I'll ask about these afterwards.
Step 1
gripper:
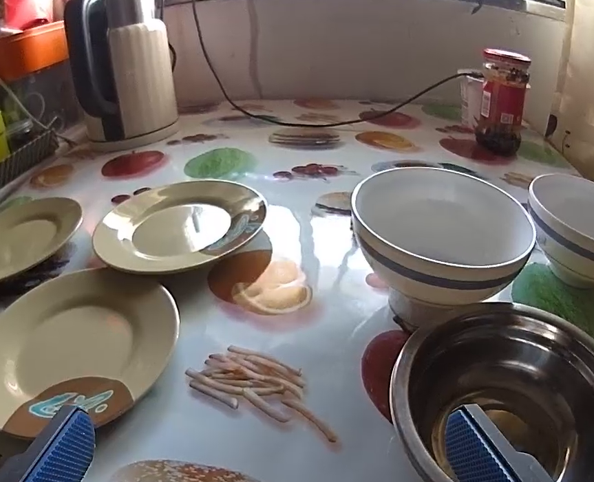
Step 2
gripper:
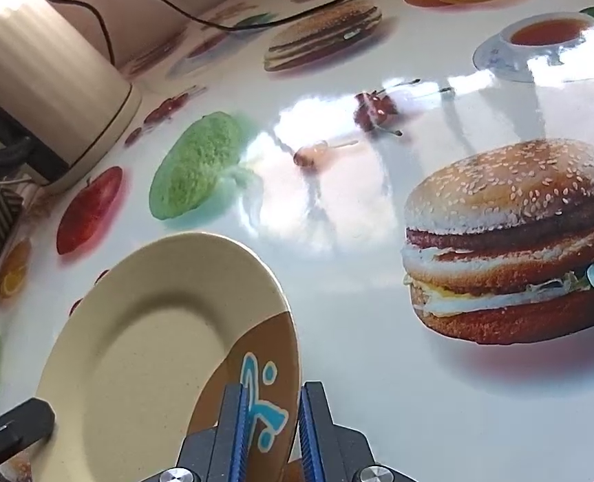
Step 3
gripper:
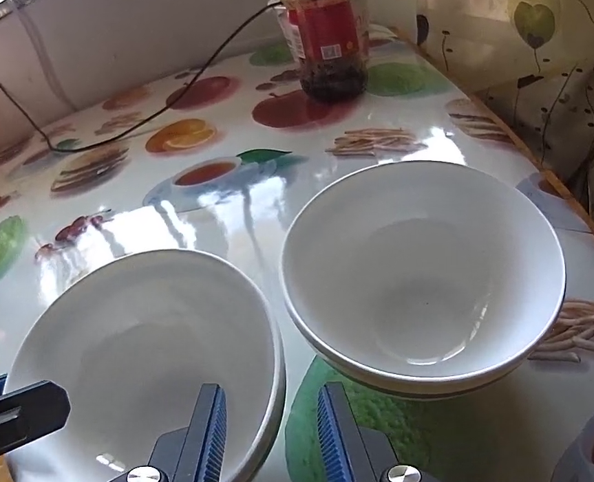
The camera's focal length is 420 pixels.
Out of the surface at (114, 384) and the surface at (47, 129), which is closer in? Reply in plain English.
I'd say the surface at (114, 384).
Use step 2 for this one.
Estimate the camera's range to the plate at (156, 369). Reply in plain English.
That's 16.1cm.
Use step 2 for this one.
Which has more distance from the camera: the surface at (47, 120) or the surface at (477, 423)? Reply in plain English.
I think the surface at (47, 120).
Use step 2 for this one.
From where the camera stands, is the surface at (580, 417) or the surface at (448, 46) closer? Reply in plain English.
It's the surface at (580, 417).
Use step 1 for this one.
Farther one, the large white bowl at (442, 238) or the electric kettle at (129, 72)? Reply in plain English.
It would be the electric kettle.
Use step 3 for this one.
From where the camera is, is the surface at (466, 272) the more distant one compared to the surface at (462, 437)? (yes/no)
yes
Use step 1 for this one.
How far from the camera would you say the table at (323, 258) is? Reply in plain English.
That's 32.2cm.
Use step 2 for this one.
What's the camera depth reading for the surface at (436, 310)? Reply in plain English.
Approximately 13.8cm.
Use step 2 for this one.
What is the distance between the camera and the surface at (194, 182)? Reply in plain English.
Roughly 25.2cm.
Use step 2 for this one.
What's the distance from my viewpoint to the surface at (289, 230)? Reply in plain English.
19.3cm from the camera.
